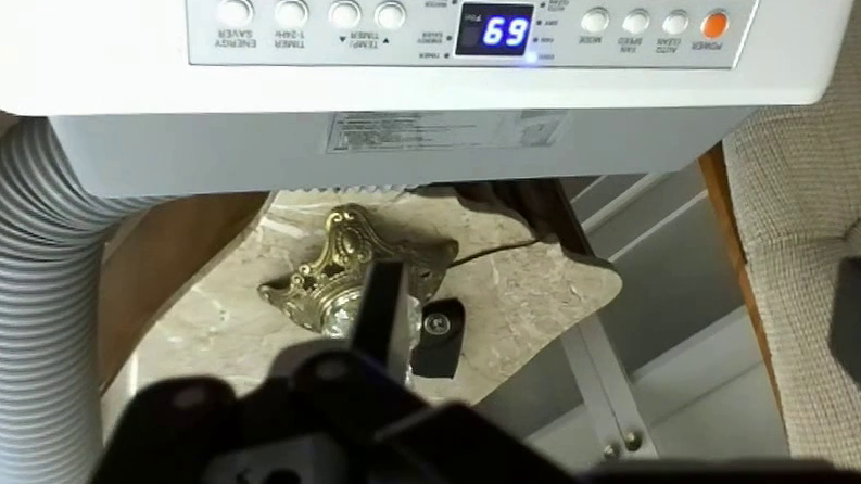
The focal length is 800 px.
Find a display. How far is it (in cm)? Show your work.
Position in the image: (496, 25)
Opposite edges: (460, 28), (530, 30)
Span in the image = sqrt((530 - 460)**2 + (30 - 28)**2) = 70 px
Real span ~ 3.9 cm
Depth = focal length * real span / span in the image = 800 * 3.9 / 70 = 44.6 cm
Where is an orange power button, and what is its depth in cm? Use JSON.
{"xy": [713, 25], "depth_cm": 45.7}
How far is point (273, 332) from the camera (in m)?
0.994
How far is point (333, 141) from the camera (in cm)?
47.9
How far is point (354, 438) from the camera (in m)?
0.100
